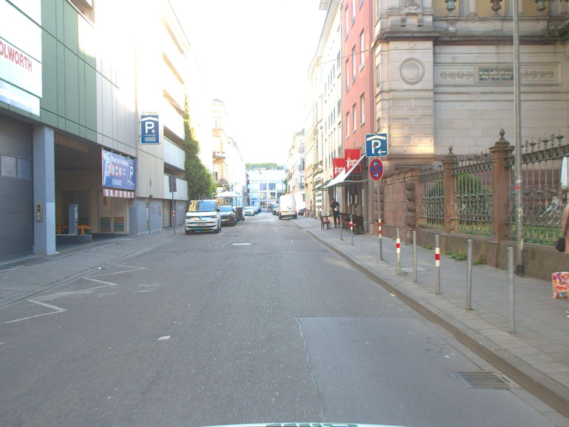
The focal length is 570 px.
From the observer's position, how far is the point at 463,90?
24974mm

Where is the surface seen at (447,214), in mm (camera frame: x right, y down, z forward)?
(4495, 29, 15852)

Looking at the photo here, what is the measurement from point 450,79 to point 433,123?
225 cm

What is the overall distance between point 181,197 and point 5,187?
28872 mm

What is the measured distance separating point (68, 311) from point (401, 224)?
14648 mm

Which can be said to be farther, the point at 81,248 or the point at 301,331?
the point at 81,248

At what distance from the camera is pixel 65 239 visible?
23.8m

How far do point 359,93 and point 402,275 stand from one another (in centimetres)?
1907

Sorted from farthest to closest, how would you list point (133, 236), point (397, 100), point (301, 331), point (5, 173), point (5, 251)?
point (133, 236)
point (397, 100)
point (5, 173)
point (5, 251)
point (301, 331)

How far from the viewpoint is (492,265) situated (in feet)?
39.9

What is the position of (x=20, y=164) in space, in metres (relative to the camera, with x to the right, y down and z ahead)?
(-8.47, -1.48, 18.33)

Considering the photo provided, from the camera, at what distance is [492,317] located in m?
7.36

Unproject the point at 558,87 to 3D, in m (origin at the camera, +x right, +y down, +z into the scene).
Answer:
(12.00, -5.24, 25.17)

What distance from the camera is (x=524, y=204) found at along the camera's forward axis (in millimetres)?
10779

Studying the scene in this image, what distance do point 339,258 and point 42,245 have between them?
944 centimetres

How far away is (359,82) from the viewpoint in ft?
97.2

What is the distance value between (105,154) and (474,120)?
16.1 metres

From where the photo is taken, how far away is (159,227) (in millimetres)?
36534

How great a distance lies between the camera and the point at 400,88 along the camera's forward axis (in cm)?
2423

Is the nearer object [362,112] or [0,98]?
[0,98]

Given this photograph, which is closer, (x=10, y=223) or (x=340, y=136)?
(x=10, y=223)

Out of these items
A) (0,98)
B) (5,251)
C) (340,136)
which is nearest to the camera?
(0,98)

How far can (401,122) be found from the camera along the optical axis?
24278 mm
